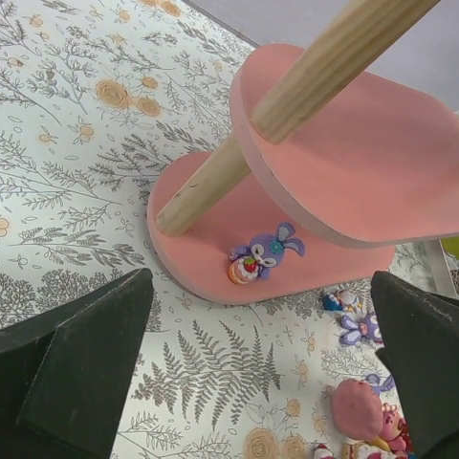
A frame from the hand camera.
How far must I push the gripper forward so the fingertips line up with the purple bunny toy at [251, 260]? (in inches) No need to be exact. Return JSON.
=> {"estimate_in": 5}
Does the purple bunny toy at [251, 260] appear on the left or right relative to the tool tip? Return JSON.
=> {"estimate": "left"}
